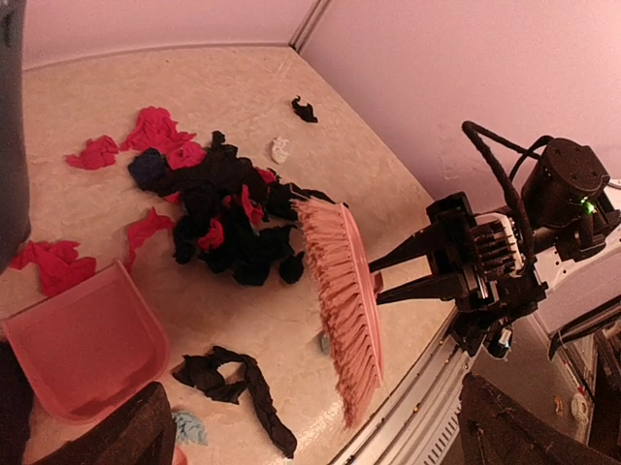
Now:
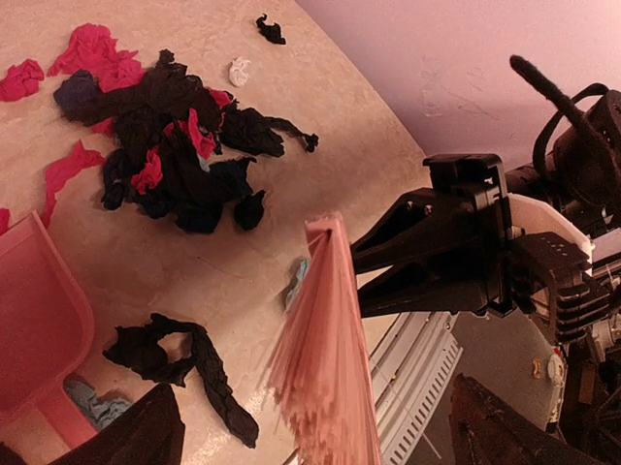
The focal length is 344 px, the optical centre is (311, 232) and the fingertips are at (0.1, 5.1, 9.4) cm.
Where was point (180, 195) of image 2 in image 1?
[237, 254]
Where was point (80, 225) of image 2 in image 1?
[155, 274]
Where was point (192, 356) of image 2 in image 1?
[245, 380]
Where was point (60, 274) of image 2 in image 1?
[140, 311]
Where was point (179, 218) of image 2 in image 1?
[236, 273]
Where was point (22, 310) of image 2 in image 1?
[107, 337]
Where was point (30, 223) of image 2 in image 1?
[115, 269]
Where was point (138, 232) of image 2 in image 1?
[202, 282]
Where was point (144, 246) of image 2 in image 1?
[207, 293]
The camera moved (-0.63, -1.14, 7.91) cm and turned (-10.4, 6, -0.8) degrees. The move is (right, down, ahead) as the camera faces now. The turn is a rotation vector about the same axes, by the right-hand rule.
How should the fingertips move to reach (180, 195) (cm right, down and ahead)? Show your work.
In image 1: (237, 254)
Lens distortion: too large to triangulate
Depth ≈ 28.8 cm
Right of the camera ≈ -11.6 cm
Down from the camera ≈ -3.3 cm
From the fingertips = (right, down, depth) - fingertips = (-11.6, -3.3, 28.8) - (0.1, 5.1, 9.4) = (-11.7, -8.4, 19.4) cm
If I closed now, would that point be between the fingertips? no
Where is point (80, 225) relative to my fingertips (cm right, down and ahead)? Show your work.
In image 1: (155, 274)
Lens distortion: too large to triangulate
Depth ≈ 25.1 cm
Right of the camera ≈ -20.1 cm
Down from the camera ≈ -0.6 cm
From the fingertips = (right, down, depth) - fingertips = (-20.1, -0.6, 25.1) - (0.1, 5.1, 9.4) = (-20.2, -5.7, 15.7) cm
If I closed now, would that point be between the fingertips? no
